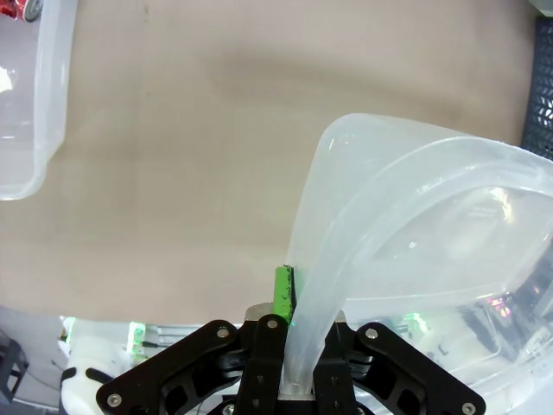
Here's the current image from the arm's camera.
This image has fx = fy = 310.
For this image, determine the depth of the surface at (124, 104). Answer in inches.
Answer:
Roughly 11.4 inches from the viewpoint.
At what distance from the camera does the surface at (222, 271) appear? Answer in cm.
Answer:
About 41.5 centimeters.
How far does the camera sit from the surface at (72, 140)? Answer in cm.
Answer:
The depth is 29.3 centimeters.
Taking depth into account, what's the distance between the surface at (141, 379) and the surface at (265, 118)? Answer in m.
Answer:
Around 0.293 meters, point to point.
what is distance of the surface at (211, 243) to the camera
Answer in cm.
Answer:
I'd say 39.0 centimeters.
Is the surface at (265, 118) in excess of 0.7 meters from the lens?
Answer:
No.
